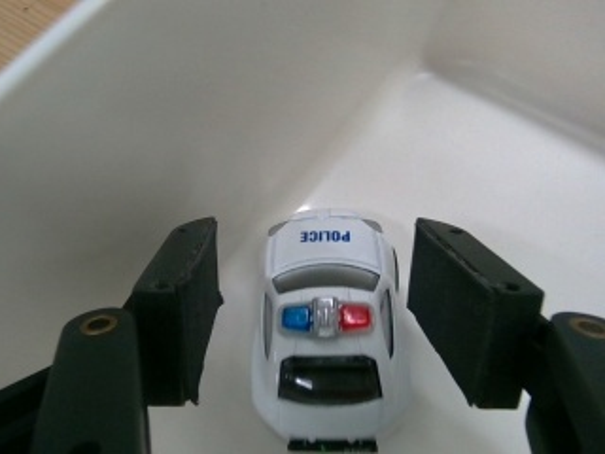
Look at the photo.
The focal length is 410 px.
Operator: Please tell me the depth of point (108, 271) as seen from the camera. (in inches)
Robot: 3.7 in
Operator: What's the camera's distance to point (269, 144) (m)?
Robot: 0.118 m
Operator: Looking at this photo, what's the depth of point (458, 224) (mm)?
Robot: 139 mm
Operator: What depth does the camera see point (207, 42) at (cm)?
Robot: 7.9 cm
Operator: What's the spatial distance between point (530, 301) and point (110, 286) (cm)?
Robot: 8.7 cm
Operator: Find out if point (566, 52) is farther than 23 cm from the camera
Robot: no
